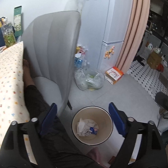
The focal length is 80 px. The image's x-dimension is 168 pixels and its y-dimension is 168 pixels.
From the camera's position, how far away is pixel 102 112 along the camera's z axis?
0.480 metres

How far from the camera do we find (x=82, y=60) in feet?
3.072

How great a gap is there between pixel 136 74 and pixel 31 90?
1728mm

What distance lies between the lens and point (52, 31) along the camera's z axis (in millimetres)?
341

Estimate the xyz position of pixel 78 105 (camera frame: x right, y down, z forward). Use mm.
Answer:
(-59, 256, 903)

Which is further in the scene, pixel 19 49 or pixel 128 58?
pixel 128 58

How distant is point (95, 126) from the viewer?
1.945ft

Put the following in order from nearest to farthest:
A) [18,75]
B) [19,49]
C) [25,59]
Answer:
1. [18,75]
2. [19,49]
3. [25,59]

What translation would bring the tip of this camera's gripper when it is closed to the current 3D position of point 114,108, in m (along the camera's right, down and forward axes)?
(0.044, 0.001, -0.032)

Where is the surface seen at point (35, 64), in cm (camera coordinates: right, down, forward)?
(-35.6, -14.0, 49.5)

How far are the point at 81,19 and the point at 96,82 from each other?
2.712ft

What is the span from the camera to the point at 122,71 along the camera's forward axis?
122.1 centimetres

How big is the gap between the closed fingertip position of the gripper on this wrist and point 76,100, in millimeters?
833

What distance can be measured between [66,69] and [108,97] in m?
0.830

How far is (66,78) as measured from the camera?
35.1cm

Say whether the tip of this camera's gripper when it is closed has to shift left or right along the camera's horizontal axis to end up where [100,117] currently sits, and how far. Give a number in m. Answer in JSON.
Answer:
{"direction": "right", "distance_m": 0.123}

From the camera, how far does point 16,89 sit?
159 millimetres

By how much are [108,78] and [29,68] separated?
104.2 cm

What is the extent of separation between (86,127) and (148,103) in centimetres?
113.6

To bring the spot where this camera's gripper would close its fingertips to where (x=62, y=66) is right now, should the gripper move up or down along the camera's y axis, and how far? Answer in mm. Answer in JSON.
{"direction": "up", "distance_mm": 110}

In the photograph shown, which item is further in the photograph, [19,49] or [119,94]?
[119,94]

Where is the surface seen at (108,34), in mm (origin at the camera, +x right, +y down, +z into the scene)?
(242, -491, 647)

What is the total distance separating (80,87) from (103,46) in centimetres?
56.3

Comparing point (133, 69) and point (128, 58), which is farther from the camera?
point (133, 69)

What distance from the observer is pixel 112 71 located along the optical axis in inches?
46.23

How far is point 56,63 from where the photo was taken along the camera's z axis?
1.329 ft

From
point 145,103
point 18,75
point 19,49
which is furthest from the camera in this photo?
point 145,103
